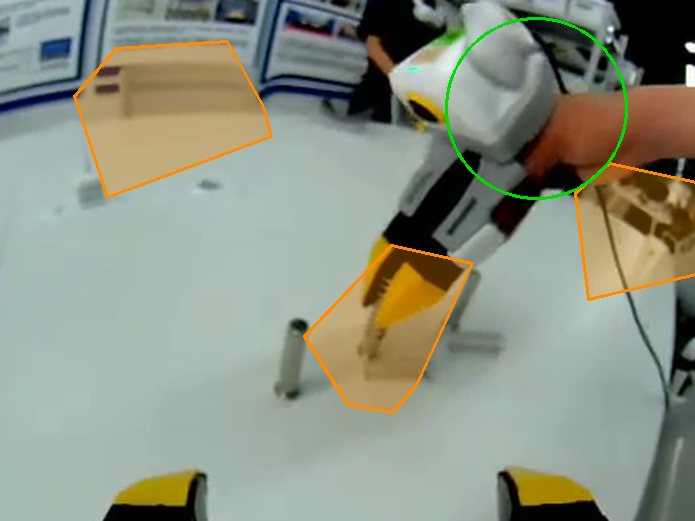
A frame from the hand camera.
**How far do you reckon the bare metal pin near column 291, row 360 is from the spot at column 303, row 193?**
14.1 inches

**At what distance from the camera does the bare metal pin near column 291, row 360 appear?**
7.9 inches

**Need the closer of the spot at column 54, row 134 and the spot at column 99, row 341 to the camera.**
the spot at column 99, row 341

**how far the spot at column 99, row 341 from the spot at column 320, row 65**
97.5 inches

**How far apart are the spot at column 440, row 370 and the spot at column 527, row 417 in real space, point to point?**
3.2 inches

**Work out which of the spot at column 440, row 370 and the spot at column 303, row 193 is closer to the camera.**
the spot at column 440, row 370

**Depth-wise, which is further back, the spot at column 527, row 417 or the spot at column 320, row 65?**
the spot at column 320, row 65

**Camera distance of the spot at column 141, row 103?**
32.8 inches

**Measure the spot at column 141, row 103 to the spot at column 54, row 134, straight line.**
10.6 inches

